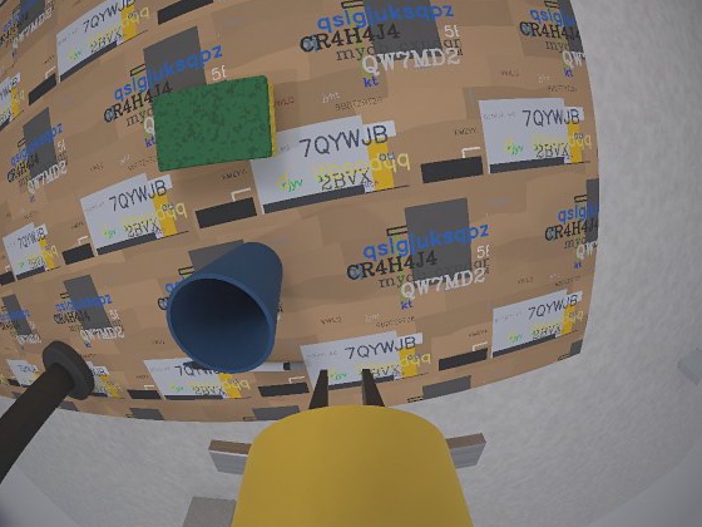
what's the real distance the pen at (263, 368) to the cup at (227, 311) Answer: About 85 millimetres.
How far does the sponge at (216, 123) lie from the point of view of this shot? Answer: About 199 millimetres.
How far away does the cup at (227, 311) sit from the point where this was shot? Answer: About 237 millimetres.
